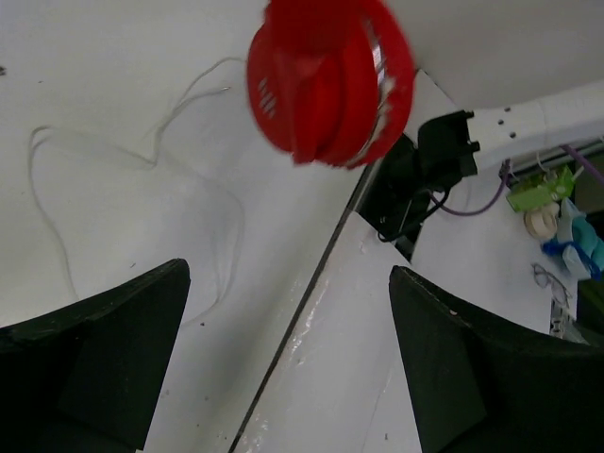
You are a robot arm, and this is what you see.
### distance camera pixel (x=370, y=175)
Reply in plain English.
The camera sees pixel (x=370, y=175) at a depth of 566 mm.

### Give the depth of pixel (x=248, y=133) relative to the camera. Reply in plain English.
From the viewpoint of this photo, pixel (x=248, y=133) is 473 mm away.

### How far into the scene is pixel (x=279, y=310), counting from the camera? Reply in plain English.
Seen from the camera, pixel (x=279, y=310) lies at a depth of 427 mm.

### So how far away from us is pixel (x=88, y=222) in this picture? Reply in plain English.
From where the picture was taken, pixel (x=88, y=222) is about 346 mm away.

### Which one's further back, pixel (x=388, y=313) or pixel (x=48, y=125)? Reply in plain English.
As for pixel (x=388, y=313) and pixel (x=48, y=125), the farther away is pixel (x=388, y=313).

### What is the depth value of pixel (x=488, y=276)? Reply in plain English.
The camera's distance to pixel (x=488, y=276) comes out to 669 mm.

